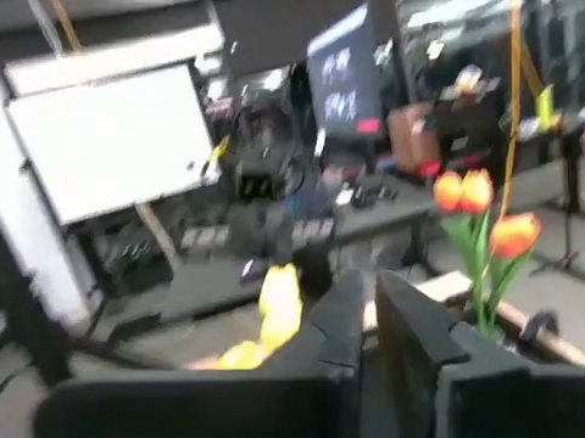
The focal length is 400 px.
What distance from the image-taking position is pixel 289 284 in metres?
0.38

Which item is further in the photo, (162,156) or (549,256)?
(162,156)

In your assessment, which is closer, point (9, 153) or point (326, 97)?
point (326, 97)

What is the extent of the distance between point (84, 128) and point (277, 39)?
1.67 metres

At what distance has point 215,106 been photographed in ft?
11.40

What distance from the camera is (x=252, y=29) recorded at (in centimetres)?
336.2

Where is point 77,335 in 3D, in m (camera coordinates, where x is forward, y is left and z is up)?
(0.646, 0.329, -0.180)

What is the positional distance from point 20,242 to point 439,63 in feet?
12.57

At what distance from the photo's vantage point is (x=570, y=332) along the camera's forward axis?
69.91 inches

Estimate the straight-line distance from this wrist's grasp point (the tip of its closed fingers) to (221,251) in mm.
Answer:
374

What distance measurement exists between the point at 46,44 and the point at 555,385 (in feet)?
12.59

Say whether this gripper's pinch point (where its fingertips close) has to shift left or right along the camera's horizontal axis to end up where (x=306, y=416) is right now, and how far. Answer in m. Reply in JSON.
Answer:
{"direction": "left", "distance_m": 0.022}

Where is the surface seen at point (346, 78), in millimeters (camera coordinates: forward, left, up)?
(1098, -154, 395)

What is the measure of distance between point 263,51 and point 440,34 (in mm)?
1646

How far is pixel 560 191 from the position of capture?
3.45 m

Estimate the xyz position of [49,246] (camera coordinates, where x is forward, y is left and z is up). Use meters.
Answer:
(3.248, 1.858, -0.211)

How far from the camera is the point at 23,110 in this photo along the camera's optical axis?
2.92 metres

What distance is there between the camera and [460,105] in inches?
86.97

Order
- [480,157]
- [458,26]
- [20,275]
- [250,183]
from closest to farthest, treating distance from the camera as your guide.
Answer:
[250,183], [20,275], [480,157], [458,26]

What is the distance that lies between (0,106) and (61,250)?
1.10m

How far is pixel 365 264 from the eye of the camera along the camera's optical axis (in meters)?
2.93

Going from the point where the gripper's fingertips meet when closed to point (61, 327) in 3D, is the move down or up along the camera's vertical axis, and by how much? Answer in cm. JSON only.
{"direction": "down", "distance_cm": 14.7}

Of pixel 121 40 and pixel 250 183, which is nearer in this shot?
pixel 250 183

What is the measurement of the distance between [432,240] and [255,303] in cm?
245.5

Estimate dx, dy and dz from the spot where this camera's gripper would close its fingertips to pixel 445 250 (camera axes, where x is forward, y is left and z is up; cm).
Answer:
(279.0, -114.2, -21.8)

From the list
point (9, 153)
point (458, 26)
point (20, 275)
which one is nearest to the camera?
point (20, 275)

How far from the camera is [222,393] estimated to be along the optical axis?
0.04 metres
